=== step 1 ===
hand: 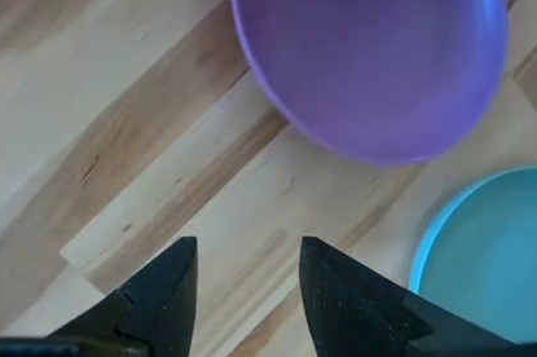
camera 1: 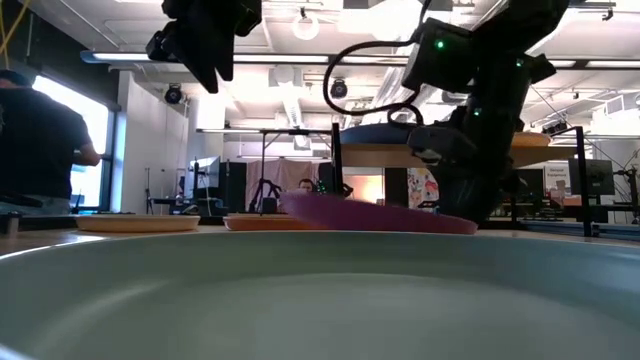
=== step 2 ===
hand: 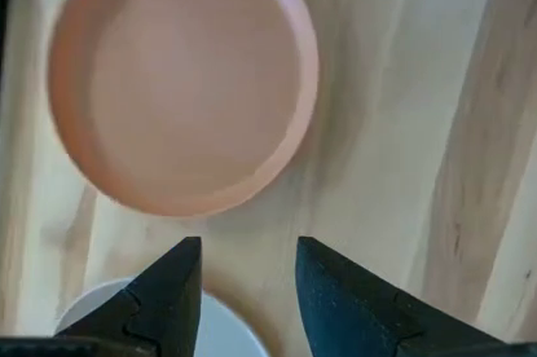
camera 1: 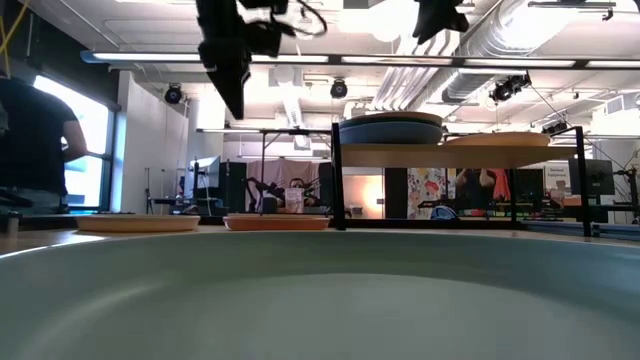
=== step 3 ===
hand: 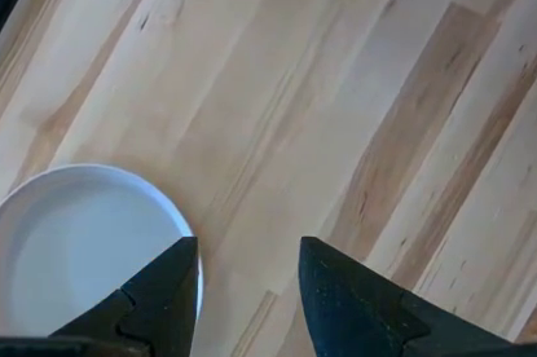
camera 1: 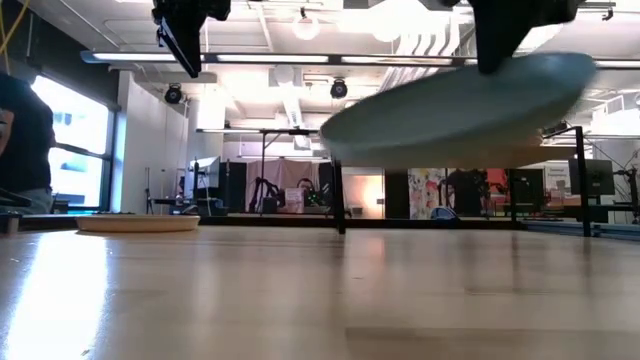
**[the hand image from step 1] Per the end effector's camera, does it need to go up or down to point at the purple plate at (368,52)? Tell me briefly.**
Up, in the camera frame.

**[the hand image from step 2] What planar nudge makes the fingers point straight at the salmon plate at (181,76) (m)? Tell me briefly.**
0.034 metres left and 0.026 metres up to line up with the salmon plate at (181,76).

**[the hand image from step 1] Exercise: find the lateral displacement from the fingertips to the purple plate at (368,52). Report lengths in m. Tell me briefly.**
For the purple plate at (368,52): 0.095 metres right.

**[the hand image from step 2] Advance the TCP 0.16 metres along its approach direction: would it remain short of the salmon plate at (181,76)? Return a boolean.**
true

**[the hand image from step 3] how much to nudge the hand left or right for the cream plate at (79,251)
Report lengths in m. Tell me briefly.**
Just about 0.126 metres left.

